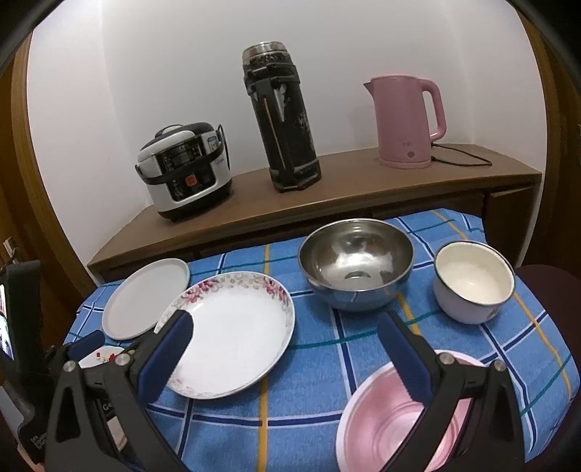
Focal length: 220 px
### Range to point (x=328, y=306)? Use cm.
Looks like 25 centimetres.

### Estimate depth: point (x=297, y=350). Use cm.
21 centimetres or so.

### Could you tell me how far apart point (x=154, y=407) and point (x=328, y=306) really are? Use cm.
I get 24 centimetres.

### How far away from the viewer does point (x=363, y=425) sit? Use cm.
Looks like 11 centimetres.

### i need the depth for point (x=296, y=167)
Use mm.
Roughly 425 millimetres.

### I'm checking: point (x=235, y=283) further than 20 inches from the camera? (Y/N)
N

